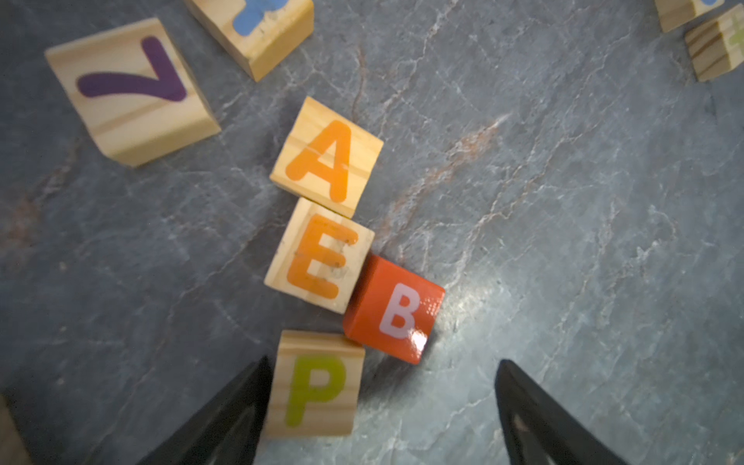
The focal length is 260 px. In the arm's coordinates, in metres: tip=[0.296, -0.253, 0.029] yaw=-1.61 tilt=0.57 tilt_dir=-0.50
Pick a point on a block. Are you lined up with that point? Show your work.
Block: at (326, 158)
Going straight down, the gripper lands at: (364, 361)
Offset right in the image ≈ -0.018 m
Offset up in the image ≈ 0.073 m
Image right, in the arm's axes = (cos(yaw), sin(yaw)) = (cos(-1.61), sin(-1.61)) = (-0.039, -0.999)
Image up, in the arm's axes = (-sin(yaw), cos(yaw)) = (0.999, -0.039)
Move = offset right × image right + offset up × image up = -0.018 × (-0.039, -0.999) + 0.073 × (0.999, -0.039) = (0.074, 0.015) m
Target = tip + move = (0.296, -0.253) + (0.074, 0.015) = (0.370, -0.238) m
Distance to move = √(0.074² + 0.015²) = 0.076 m
Lined up (within 0.02 m)? 0.076 ≥ 0.02, so no
